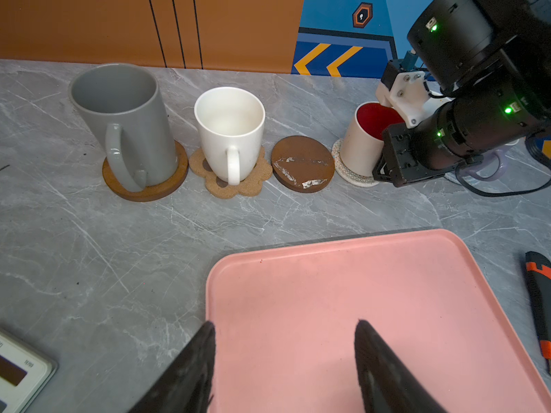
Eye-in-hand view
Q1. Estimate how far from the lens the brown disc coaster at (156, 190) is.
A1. 324 mm

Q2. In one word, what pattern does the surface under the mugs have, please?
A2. Marbled

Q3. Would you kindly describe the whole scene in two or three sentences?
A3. A row of mugs and coasters stands on a grey marbled surface, with a large pink tray in front of them. A black robot arm with green lights reaches in from the upper right towards a cup with a red interior. Orange and blue panels are visible at the back, and two dark gripper fingers show at the bottom edge.

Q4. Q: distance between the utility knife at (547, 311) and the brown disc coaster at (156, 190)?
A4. 558 mm

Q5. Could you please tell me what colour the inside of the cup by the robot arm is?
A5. Red

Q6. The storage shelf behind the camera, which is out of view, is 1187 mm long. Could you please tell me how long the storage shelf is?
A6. 1187 mm

